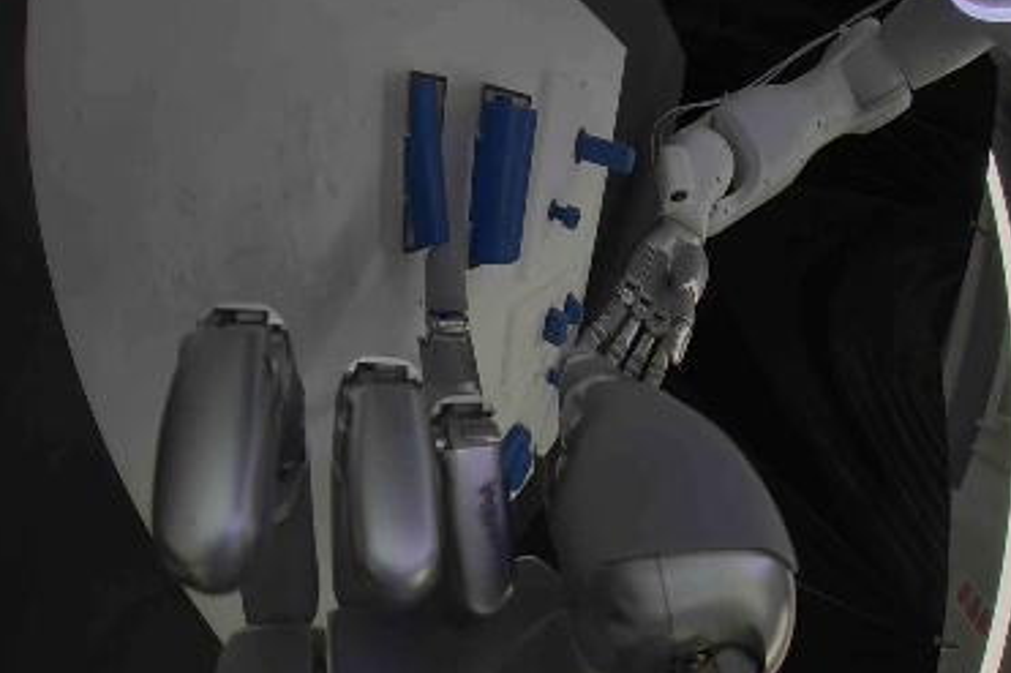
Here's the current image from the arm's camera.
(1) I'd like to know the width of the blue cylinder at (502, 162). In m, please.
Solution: 0.025 metres
